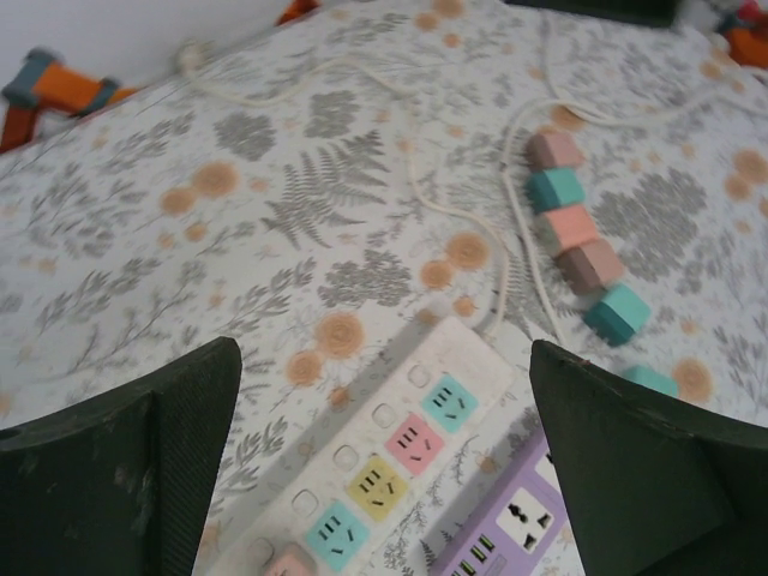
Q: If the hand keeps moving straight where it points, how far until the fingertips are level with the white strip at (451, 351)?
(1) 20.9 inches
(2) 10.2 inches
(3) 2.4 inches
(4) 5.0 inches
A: (4) 5.0 inches
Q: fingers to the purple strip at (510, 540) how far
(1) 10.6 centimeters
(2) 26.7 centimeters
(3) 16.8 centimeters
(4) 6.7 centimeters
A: (2) 26.7 centimeters
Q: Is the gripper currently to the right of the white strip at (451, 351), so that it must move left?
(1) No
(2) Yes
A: (1) No
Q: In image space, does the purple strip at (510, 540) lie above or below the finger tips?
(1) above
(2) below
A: (2) below
